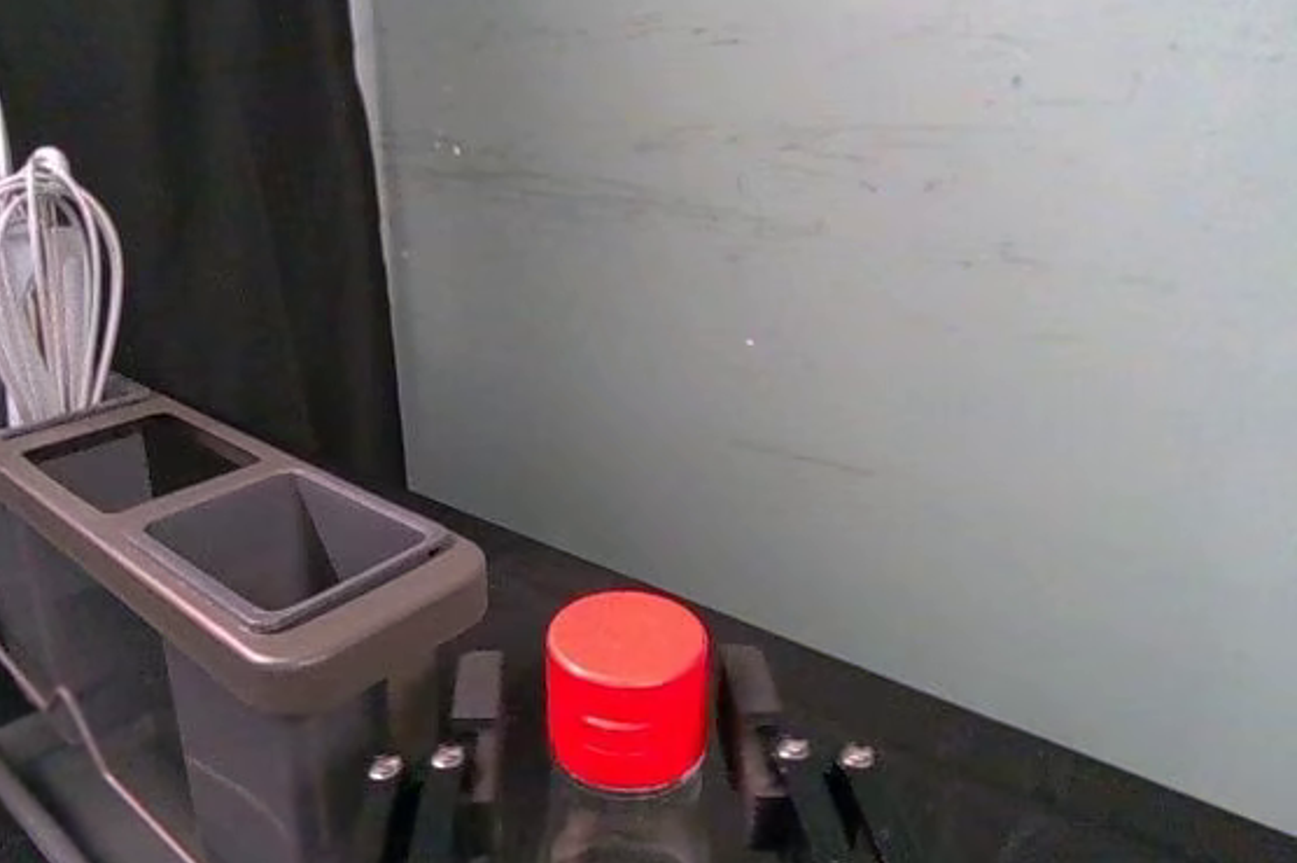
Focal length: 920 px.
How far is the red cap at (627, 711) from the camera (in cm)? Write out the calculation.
Physical size ~ 3.1 cm
Edge pixels: (627, 591), (627, 789)
Size in pixels = 789 - 591 = 198 px
Distance = focal length * physical size / size in pixels = 920 * 3.1 / 198 = 14.4 cm
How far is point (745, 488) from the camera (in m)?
0.80
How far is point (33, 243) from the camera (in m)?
0.27
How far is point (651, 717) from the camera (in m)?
0.14
